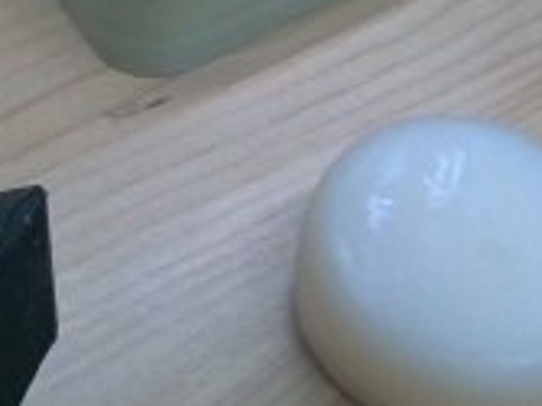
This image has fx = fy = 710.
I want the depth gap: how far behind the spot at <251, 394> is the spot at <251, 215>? 1.0 inches
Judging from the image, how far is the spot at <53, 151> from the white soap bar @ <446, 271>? 4.3 inches
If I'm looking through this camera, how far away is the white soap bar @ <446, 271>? 5.4 inches
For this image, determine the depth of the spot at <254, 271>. 6.8 inches
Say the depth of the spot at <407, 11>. 9.0 inches
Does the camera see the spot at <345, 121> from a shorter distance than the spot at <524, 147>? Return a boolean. False
